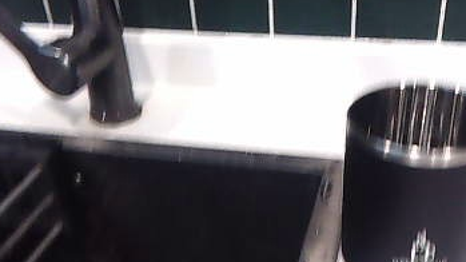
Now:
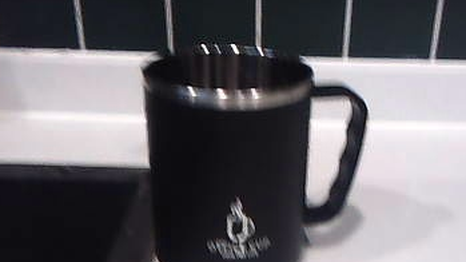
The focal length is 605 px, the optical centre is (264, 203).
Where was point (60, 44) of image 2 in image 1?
[253, 29]
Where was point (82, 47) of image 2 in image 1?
[271, 32]
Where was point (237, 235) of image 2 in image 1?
[419, 256]
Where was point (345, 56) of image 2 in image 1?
out of view
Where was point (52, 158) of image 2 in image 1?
[246, 141]
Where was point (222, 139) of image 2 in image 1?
[415, 184]
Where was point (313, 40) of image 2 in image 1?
out of view
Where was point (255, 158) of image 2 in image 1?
[443, 199]
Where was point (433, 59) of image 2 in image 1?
out of view
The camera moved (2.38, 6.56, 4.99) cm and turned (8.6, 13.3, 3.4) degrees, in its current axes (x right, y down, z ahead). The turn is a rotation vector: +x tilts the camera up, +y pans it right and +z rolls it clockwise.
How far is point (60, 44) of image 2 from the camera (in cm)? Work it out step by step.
Same point in image 1: (253, 29)
Lens distortion: small
Without the rotation = (253, 29) rotated by (-8.6, -13.3, -3.4) degrees = (104, 125)
Disparity in y = 125 − 44 = 81 px
Pixels from centre = 125 − 203 = -78 px
Depth = (focal length × move down − pixels from centre × move ahead) / disparity = (605 × 6.56 − (-78) × 4.99) / 81 = (3968.8 − (-389.22)) / 81 = 4358.02 / 81 = 53.8 cm
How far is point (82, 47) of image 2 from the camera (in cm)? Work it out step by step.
Same point in image 1: (271, 32)
Lens distortion: small
Without the rotation = (271, 32) rotated by (-8.6, -13.3, -3.4) degrees = (123, 128)
Disparity in y = 128 − 47 = 81 px
Pixels from centre = 128 − 203 = -75 px
Depth = (focal length × move down − pixels from centre × move ahead) / disparity = (605 × 6.56 − (-75) × 4.99) / 81 = (3968.8 − (-374.25)) / 81 = 4343.05 / 81 = 53.6 cm
